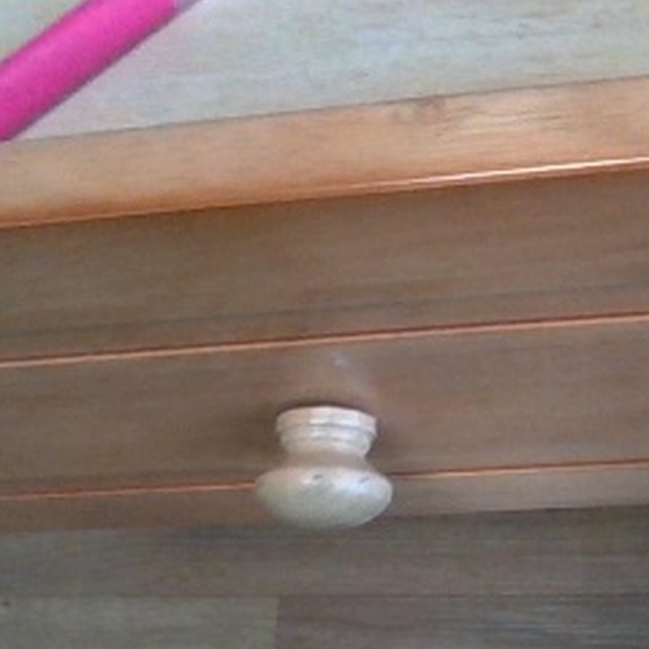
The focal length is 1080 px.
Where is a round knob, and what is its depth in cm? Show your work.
Pixel: (324, 468)
Opposite edges: (324, 405), (324, 528)
Span in the image = 528 - 405 = 123 px
Actual span: about 2.2 cm
Distance = focal length * actual span / span in the image = 1080 * 2.2 / 123 = 19.3 cm
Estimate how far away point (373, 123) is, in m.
0.136
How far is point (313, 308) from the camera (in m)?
0.163
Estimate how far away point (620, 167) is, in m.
0.130
